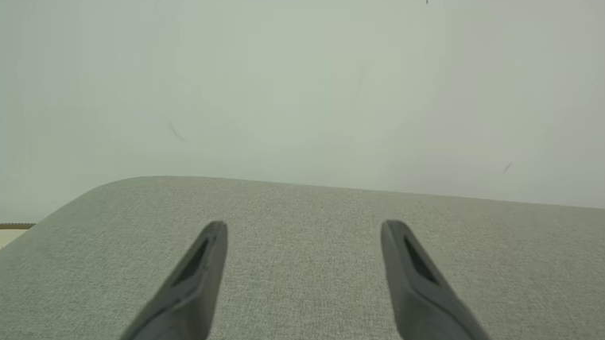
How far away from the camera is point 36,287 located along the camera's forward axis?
11.32 inches

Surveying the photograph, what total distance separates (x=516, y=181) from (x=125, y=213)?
0.587 meters

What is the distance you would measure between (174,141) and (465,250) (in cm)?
49.1

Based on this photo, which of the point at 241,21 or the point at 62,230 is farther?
the point at 241,21

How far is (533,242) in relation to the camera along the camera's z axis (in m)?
0.369

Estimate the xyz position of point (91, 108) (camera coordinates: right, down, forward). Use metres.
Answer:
(-0.355, -0.104, 0.647)

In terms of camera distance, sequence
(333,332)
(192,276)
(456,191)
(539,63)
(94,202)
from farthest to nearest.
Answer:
(456,191), (539,63), (94,202), (333,332), (192,276)

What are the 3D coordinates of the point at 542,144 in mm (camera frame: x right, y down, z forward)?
(377, -40, 616)

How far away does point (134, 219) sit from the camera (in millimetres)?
383

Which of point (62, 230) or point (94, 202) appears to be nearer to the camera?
point (62, 230)

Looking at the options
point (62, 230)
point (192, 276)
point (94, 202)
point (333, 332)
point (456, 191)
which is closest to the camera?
point (192, 276)

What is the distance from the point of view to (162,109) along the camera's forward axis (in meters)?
0.639

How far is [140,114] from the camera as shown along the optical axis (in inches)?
25.36

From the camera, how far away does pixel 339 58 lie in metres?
0.596

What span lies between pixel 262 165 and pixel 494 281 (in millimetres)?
427

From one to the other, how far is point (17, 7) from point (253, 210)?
0.543m

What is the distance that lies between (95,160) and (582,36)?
79.3cm

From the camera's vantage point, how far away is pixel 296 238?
351 mm

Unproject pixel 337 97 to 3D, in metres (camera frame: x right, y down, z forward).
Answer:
(0.052, -0.113, 0.614)

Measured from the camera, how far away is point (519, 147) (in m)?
0.620

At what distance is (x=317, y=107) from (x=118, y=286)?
0.416 m

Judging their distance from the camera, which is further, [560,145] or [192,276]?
[560,145]

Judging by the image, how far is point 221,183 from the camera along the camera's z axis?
1.573ft
